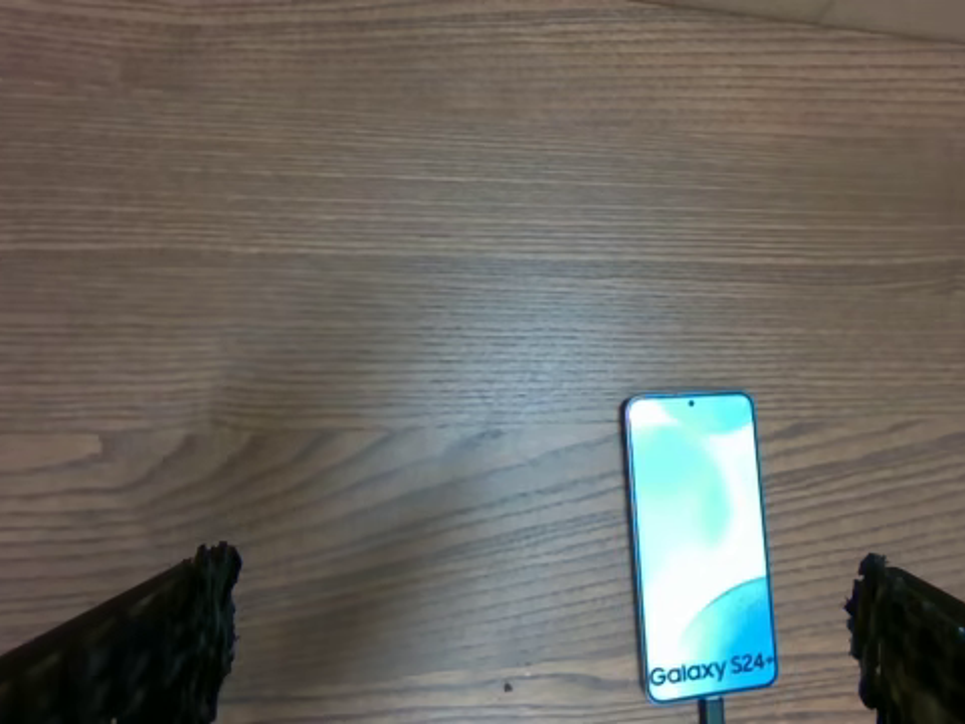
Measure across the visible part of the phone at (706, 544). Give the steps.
Physical size: about 7.4 cm
Edge pixels: (633, 551), (764, 539)
Apparent size = sqrt((764 - 633)^2 + (551 - 539)^2) = 132 px
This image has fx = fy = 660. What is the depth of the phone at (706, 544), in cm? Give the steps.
Distance from the camera = focal length * physical size / apparent size = 660 * 7.4 / 132 = 37.0 cm
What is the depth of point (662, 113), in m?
0.387
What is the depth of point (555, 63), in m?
0.377
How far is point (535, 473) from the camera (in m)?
0.342
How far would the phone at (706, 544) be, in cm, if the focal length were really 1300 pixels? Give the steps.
Distance from the camera = focal length * physical size / apparent size = 1300 * 7.4 / 132 = 72.9 cm
